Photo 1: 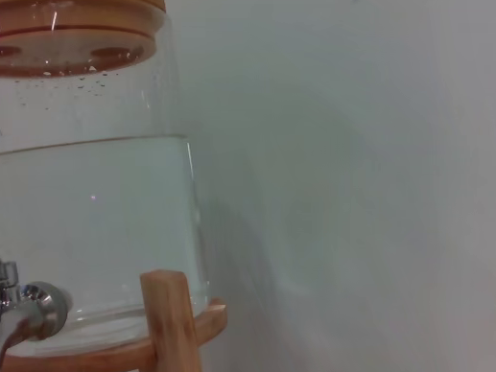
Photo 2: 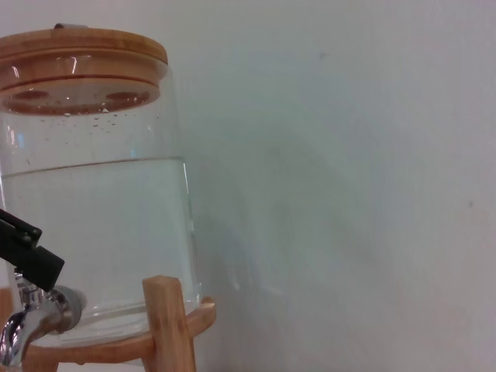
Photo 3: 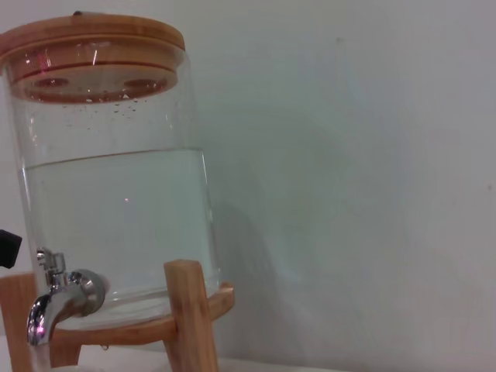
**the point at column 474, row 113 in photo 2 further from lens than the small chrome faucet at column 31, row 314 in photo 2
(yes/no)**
yes

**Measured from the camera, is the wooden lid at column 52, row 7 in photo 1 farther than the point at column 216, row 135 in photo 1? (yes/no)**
no

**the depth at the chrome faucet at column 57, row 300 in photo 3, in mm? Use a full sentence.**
The camera is separated from the chrome faucet at column 57, row 300 in photo 3 by 309 mm.

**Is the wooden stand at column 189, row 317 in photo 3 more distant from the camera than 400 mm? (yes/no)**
no

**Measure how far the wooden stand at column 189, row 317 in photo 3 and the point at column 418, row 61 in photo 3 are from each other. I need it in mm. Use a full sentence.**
The distance of the wooden stand at column 189, row 317 in photo 3 from the point at column 418, row 61 in photo 3 is about 278 mm.

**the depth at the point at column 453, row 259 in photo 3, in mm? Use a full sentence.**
The distance between the lens and the point at column 453, row 259 in photo 3 is 403 mm.

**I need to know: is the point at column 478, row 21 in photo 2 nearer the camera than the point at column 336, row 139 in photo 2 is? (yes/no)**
yes

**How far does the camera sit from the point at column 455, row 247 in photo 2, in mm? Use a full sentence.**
The depth of the point at column 455, row 247 in photo 2 is 392 mm.

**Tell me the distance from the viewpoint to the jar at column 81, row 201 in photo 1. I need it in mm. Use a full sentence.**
The jar at column 81, row 201 in photo 1 lies at roughly 344 mm from the camera.

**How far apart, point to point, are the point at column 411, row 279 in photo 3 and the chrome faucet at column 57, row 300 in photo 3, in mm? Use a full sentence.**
The distance separating the point at column 411, row 279 in photo 3 and the chrome faucet at column 57, row 300 in photo 3 is roughly 293 mm.

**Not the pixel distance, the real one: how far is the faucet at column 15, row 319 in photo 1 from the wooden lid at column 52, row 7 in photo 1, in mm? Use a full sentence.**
As the crow flies, the faucet at column 15, row 319 in photo 1 to the wooden lid at column 52, row 7 in photo 1 is 173 mm.

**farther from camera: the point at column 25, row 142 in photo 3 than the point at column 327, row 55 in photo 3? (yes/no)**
no

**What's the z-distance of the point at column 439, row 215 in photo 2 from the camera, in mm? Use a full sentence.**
In camera coordinates, the point at column 439, row 215 in photo 2 has a depth of 396 mm.

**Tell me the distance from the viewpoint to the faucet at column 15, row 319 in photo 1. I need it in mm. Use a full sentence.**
The distance from the camera to the faucet at column 15, row 319 in photo 1 is 313 mm.

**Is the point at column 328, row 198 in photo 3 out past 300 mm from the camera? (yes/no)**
yes

